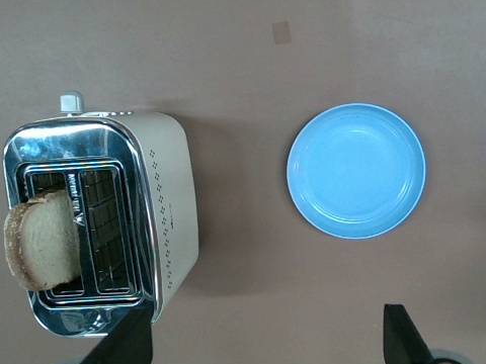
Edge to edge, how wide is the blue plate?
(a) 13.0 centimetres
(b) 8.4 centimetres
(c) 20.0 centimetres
(c) 20.0 centimetres
